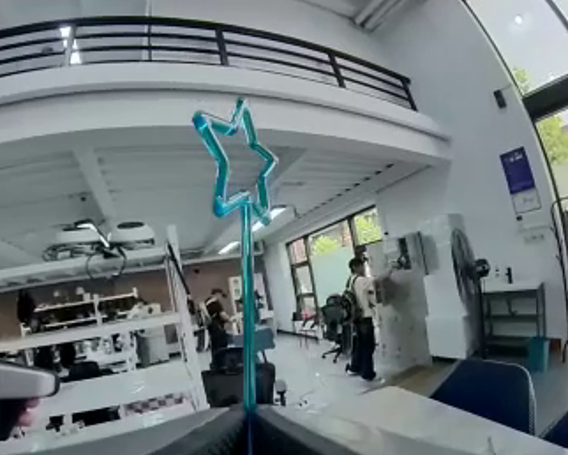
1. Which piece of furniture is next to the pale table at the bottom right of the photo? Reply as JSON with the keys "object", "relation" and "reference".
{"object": "dark blue chair", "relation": "next to", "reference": "pale table"}
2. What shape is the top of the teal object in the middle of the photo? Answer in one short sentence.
It is the outline of a star.
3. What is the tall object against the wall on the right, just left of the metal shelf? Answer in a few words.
A large fan
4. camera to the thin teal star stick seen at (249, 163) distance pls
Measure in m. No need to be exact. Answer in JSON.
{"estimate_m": 3.4}
